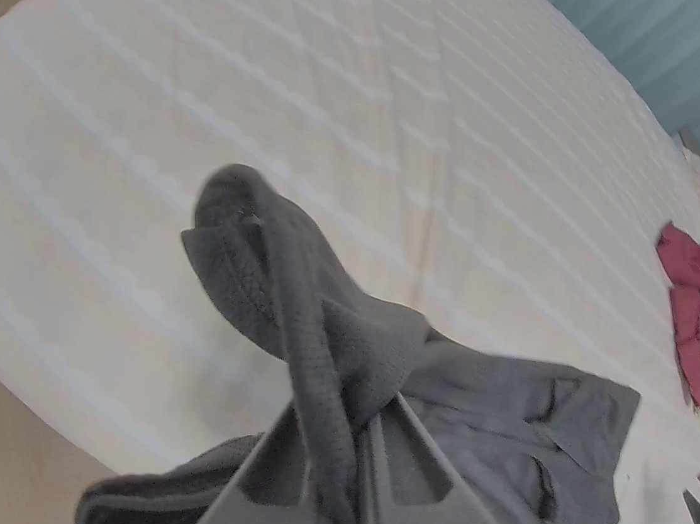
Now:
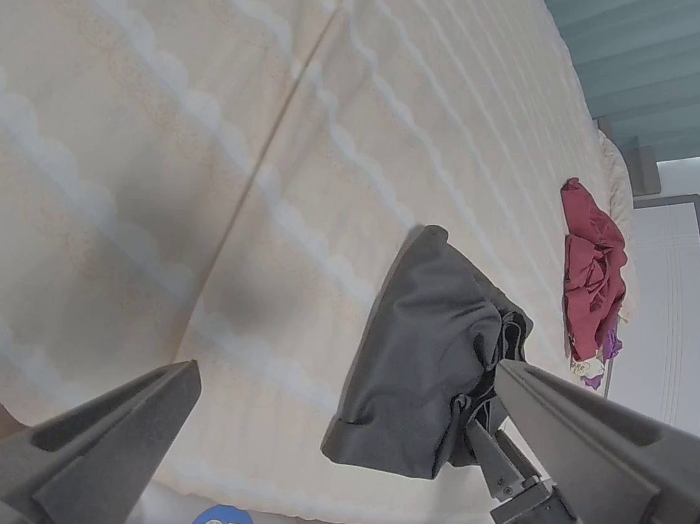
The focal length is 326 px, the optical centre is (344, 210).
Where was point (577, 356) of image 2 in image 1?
[697, 403]
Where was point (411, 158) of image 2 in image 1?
[511, 301]
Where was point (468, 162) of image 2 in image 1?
[559, 278]
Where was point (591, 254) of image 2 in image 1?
[696, 300]
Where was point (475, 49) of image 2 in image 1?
[545, 161]
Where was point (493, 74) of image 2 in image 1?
[566, 174]
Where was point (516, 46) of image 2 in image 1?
[581, 125]
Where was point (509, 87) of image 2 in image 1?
[584, 176]
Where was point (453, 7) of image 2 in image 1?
[517, 130]
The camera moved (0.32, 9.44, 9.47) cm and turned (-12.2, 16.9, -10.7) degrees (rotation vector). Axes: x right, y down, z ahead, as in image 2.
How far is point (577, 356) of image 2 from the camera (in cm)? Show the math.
In image 1: (697, 403)
Lens distortion: too large to triangulate
Estimated depth ≈ 56.1 cm
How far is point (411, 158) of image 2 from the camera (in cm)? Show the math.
In image 1: (511, 301)
Lens distortion: too large to triangulate
Estimated depth ≈ 28.6 cm
